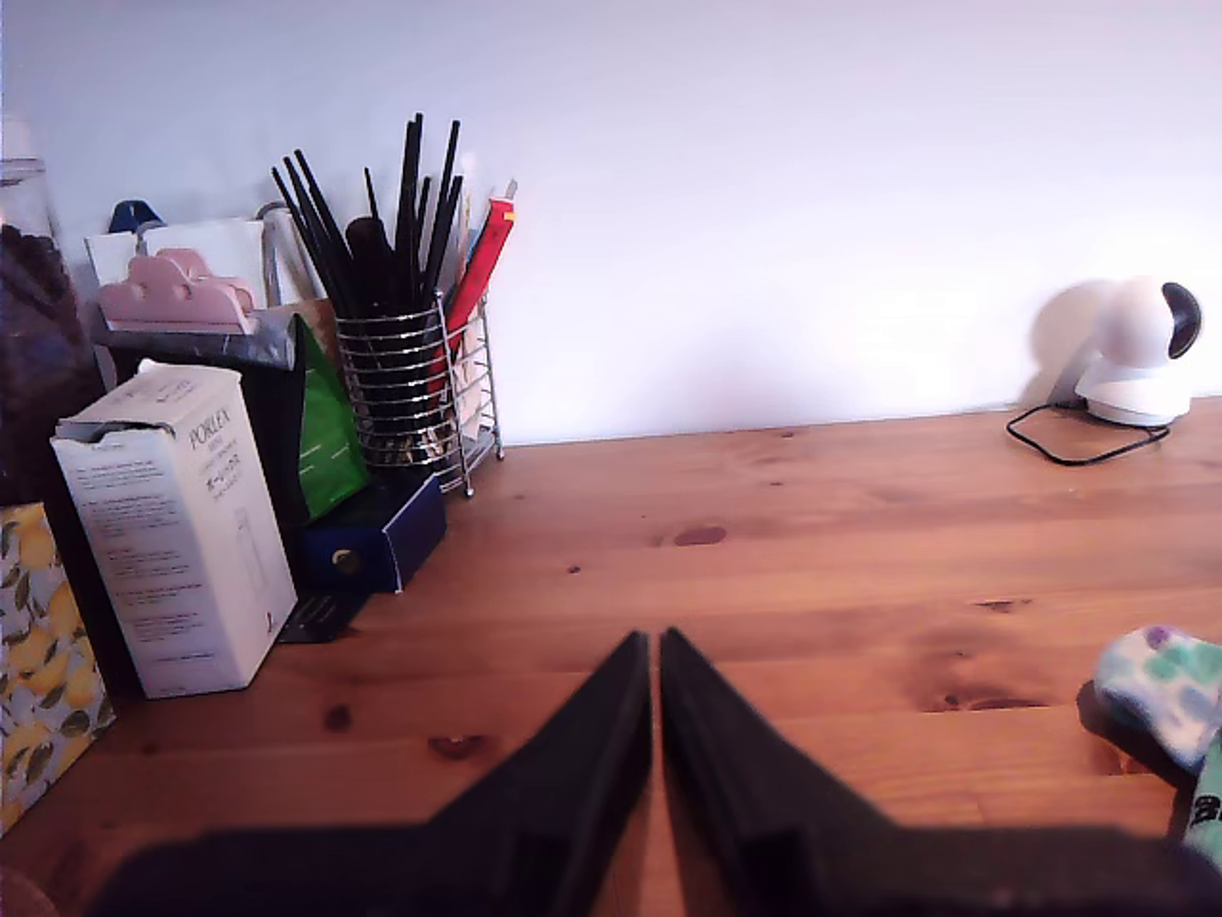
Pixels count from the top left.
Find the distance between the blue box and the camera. Around 0.560 meters.
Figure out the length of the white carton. Around 0.178 meters.
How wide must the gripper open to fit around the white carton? Around 0.097 meters.
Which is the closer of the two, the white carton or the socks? The socks.
